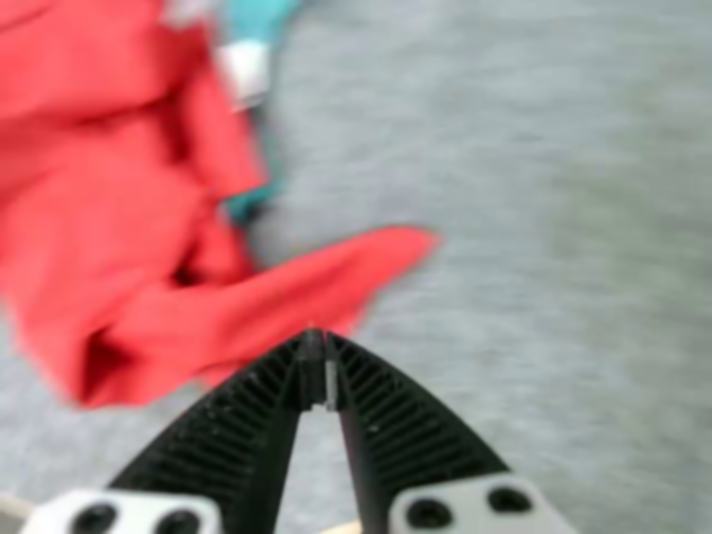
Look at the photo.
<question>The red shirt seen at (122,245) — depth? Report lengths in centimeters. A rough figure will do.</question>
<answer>25 cm</answer>
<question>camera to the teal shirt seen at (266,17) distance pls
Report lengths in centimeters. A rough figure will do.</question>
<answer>25 cm</answer>
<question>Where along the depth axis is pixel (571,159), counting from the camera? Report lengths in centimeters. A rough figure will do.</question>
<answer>25 cm</answer>
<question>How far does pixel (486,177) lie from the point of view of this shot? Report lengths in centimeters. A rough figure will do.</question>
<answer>25 cm</answer>
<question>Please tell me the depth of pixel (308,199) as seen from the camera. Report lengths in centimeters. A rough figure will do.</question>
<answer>26 cm</answer>
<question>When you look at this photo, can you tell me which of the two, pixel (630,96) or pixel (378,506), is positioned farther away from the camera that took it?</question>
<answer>pixel (630,96)</answer>
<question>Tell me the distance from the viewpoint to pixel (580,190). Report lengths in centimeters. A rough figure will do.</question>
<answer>25 cm</answer>
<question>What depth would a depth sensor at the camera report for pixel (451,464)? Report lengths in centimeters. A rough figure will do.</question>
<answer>8 cm</answer>
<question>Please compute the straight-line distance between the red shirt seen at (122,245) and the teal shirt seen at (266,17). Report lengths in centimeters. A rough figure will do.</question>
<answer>13 cm</answer>
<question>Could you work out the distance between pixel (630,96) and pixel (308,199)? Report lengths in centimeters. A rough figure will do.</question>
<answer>16 cm</answer>
